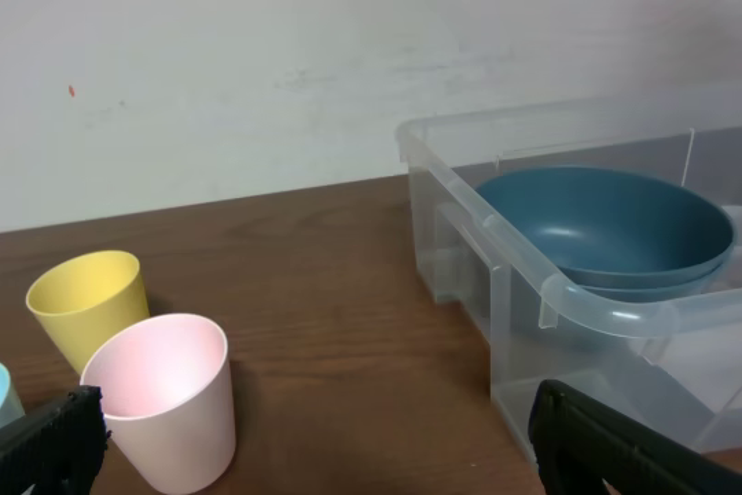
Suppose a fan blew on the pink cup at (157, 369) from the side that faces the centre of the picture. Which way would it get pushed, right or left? left
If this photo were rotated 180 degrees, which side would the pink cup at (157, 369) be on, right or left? right
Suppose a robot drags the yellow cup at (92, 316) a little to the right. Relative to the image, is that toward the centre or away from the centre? toward the centre
